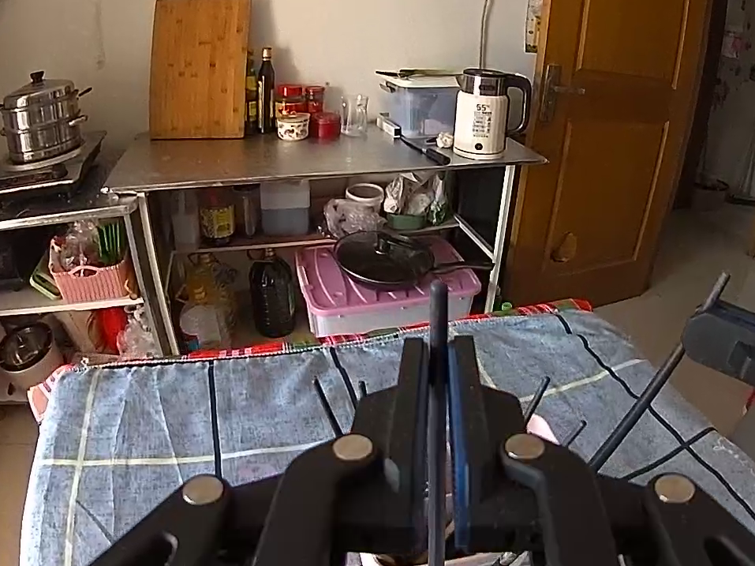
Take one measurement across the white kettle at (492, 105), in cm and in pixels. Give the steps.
True span ≈ 23.5 cm
Edges: (490, 156), (494, 70)
Span in pixels = √((494 - 490)² + (156 - 70)²) = 86 px
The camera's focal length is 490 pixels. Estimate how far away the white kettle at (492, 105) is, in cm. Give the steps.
Distance from the camera = focal length × true span / span in pixels = 490 × 23.5 / 86 = 133.9 cm
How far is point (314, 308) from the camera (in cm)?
131.3
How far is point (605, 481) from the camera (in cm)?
7.1
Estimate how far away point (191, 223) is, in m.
1.35
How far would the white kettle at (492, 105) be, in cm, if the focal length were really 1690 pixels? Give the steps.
Distance from the camera = focal length × true span / span in pixels = 1690 × 23.5 / 86 = 461.8 cm
